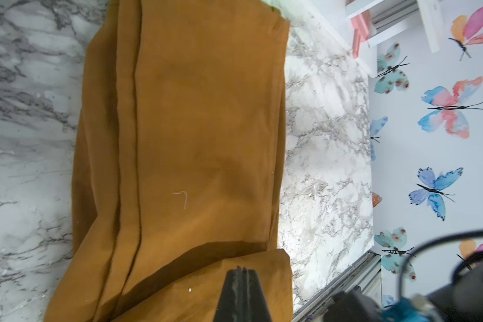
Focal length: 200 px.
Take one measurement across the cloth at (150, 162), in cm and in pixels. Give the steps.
Physical size ≈ 23.1 cm
Edges: (73, 162), (283, 162)
Size in pixels = 283 - 73 = 210 px
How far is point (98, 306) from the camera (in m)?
0.143
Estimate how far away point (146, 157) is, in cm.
16.3
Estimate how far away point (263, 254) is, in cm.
25.1
